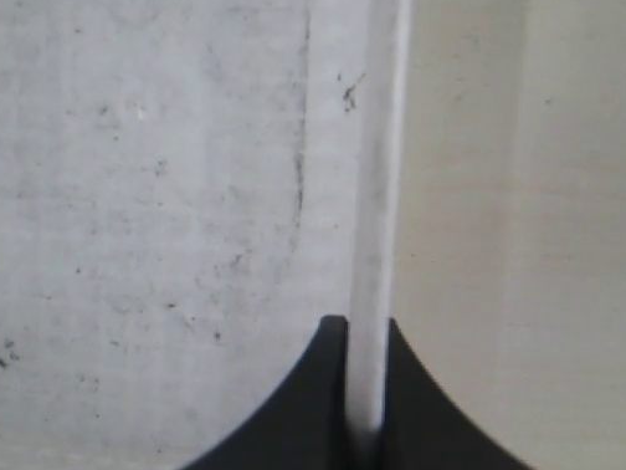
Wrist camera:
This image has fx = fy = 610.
How far does the camera sit from the spot at x=598, y=402? A rough figure will do.
=> 164 mm
In the actual world, the spot at x=476, y=158 is how far from the spot at x=549, y=249? A rough figure will do.
=> 30 mm
The spot at x=504, y=292 from the spot at x=598, y=402, distance? A rough figure will do.
=> 39 mm
